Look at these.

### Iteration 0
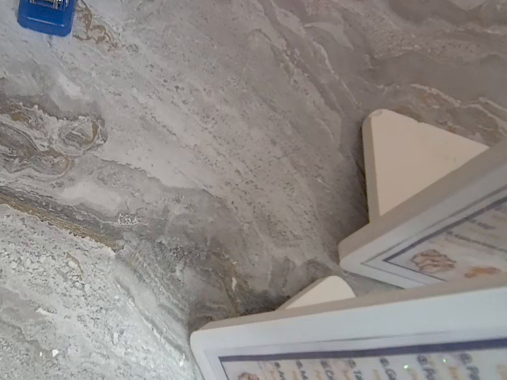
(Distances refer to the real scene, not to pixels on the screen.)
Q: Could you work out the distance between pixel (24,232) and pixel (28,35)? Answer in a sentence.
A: As the crow flies, pixel (24,232) to pixel (28,35) is 0.112 m.
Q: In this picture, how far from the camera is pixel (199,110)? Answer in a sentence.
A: The range from the camera to pixel (199,110) is 0.280 m.
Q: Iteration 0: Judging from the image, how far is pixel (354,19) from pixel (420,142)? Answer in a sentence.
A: Measured point to point, pixel (354,19) and pixel (420,142) are 0.091 m apart.
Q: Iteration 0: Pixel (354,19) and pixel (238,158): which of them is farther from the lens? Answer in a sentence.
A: Seen from the camera, of pixel (354,19) and pixel (238,158) the further one is pixel (354,19).

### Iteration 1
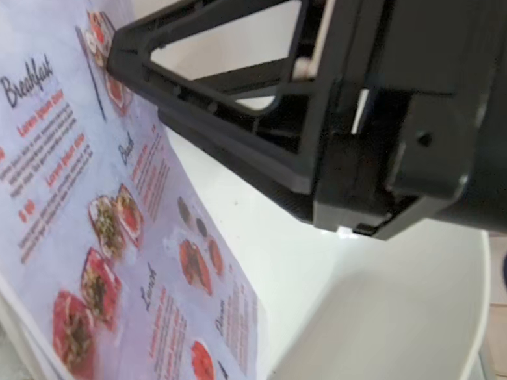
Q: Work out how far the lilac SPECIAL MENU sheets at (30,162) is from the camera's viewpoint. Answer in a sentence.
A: Along the camera's viewing axis, the lilac SPECIAL MENU sheets at (30,162) is 0.093 m out.
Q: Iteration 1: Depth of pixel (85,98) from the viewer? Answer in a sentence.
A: From where the picture was taken, pixel (85,98) is about 0.128 m away.
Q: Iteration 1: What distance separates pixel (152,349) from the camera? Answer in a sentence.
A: The z-distance from the camera to pixel (152,349) is 0.124 m.
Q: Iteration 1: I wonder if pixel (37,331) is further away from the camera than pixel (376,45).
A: no
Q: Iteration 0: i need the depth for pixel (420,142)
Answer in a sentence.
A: Pixel (420,142) sits 0.337 m from the camera.
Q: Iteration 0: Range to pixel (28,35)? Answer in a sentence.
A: The photo places pixel (28,35) at a depth of 0.238 m.
